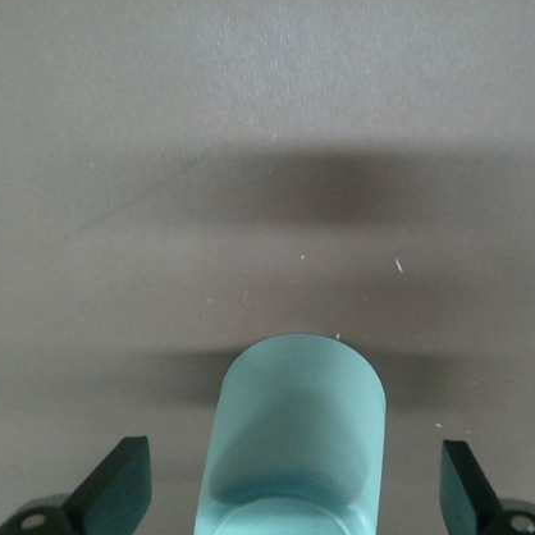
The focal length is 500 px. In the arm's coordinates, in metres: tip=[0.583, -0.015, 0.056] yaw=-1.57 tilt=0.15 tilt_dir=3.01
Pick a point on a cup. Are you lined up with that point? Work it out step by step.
Cup: pixel (292, 476)
Going straight down, the gripper lands at: (300, 452)
Gap right in the picture ≈ -0.001 m
Gap up in the picture ≈ 0.006 m (measured parallel to the ground, though from here the point appears below the landing spot)
Picture right, in the arm's axes = (cos(yaw), sin(yaw)) = (cos(-1.57), sin(-1.57)) = (0.001, -1.000)
Picture up, in the arm's axes = (-sin(yaw), cos(yaw)) = (1.000, 0.001)
Move = gap right × picture right + gap up × picture up = -0.001 × (0.001, -1.000) + 0.006 × (1.000, 0.001) = (0.006, 0.001) m
Goal = tip + move = (0.583, -0.015) + (0.006, 0.001) = (0.589, -0.014) m
Distance to move = √(0.006² + 0.001²) = 0.006 m
Lined up (within 0.02 m)? 0.006 < 0.02, so yes
